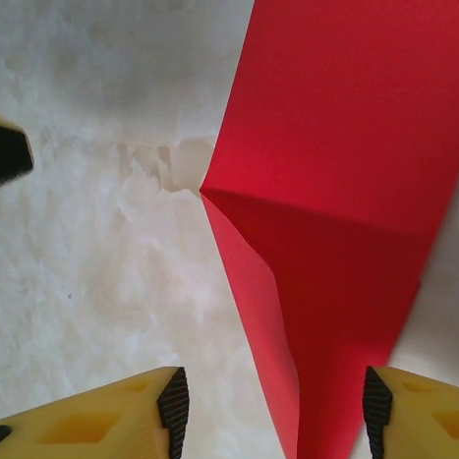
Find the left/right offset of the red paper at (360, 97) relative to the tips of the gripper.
The lateral offset of the red paper from the gripper fingertips is 1.1 inches to the right.
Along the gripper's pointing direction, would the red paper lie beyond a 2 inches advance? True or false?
true
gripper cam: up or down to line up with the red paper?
In the camera picture, the vertical way to aim at the red paper is up.
